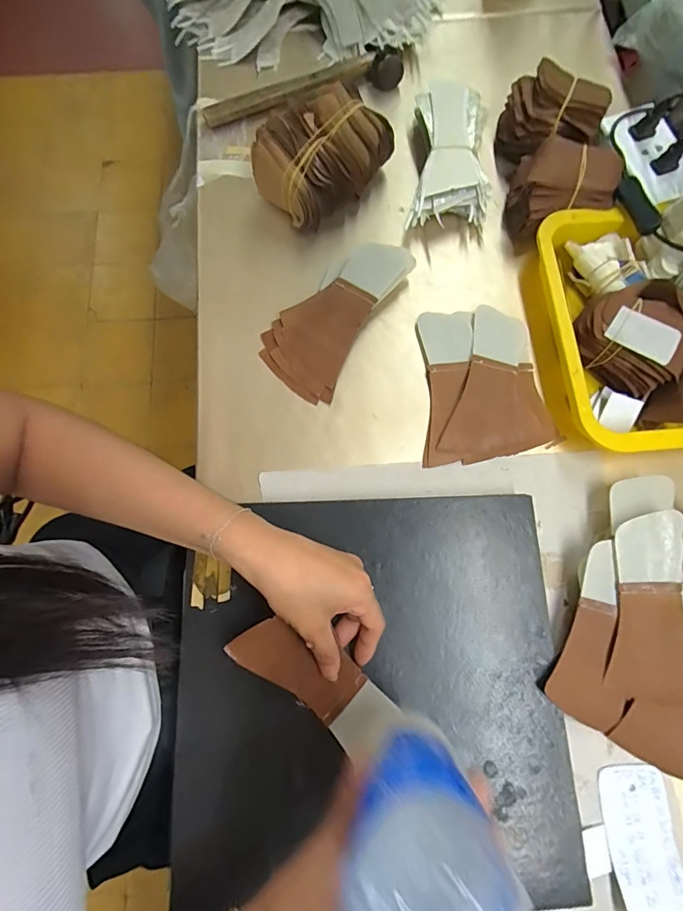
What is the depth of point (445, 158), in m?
0.466
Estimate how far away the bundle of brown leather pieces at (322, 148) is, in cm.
46.5
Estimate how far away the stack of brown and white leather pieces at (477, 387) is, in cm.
43.3
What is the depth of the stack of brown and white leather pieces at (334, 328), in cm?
44.9
